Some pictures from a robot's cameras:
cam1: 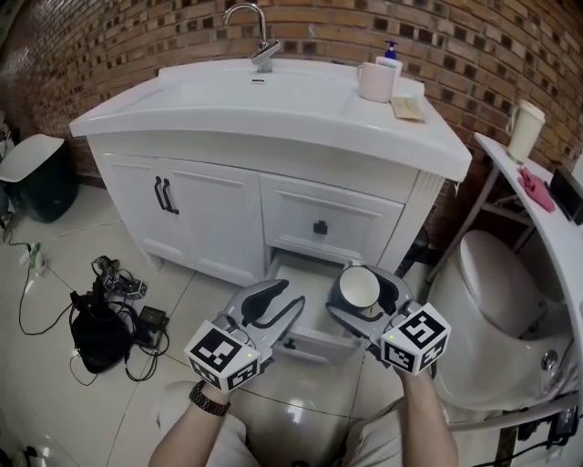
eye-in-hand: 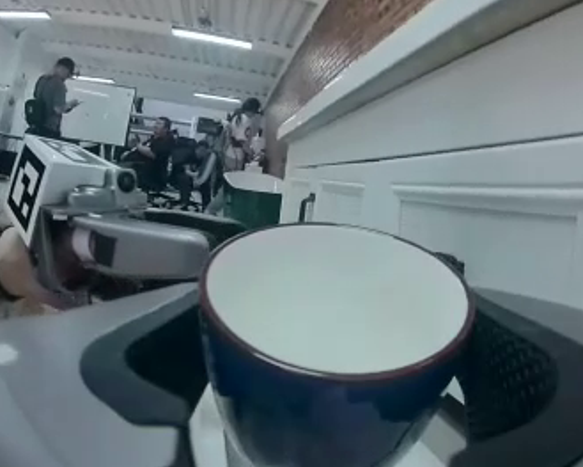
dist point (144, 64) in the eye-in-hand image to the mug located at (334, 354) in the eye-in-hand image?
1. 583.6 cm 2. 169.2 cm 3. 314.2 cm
1
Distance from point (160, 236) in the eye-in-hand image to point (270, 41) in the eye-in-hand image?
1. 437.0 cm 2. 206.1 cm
1
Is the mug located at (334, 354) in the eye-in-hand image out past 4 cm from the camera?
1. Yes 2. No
1
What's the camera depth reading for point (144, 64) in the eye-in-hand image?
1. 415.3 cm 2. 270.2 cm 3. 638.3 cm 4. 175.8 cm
1
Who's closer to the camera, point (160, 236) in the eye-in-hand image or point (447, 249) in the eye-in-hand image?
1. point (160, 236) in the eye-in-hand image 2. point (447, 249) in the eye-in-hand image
1
